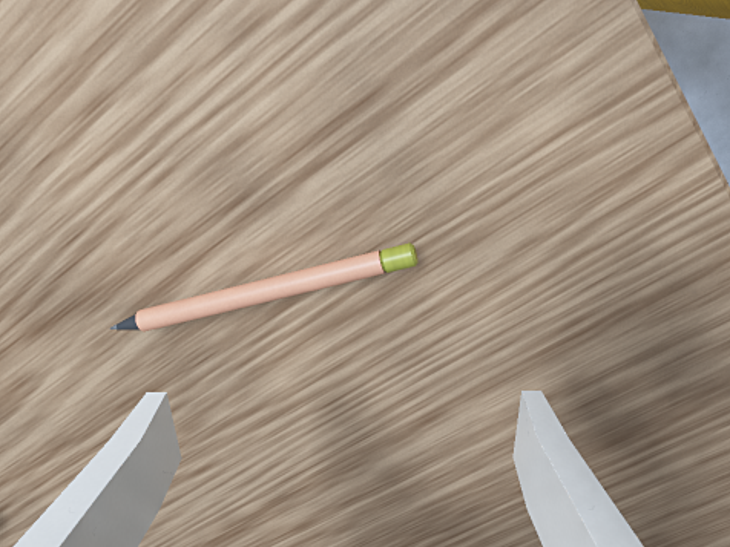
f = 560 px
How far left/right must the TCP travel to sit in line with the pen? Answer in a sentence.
Centering the tool tip on the pen calls for a sideways translation of 0.03 meters left.

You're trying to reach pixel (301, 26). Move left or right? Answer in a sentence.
Pixel (301, 26) is positioned to the gripper's left.

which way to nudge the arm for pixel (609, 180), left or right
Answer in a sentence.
In this image, pixel (609, 180) sits on the gripper's right.

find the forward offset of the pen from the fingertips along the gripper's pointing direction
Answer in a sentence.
Moving straight along its axis, the tool tip reaches the level of the pen after 0.07 meters.

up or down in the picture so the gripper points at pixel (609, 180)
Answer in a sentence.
To point straight at pixel (609, 180), the robot's hand shifts in its camera picture up.

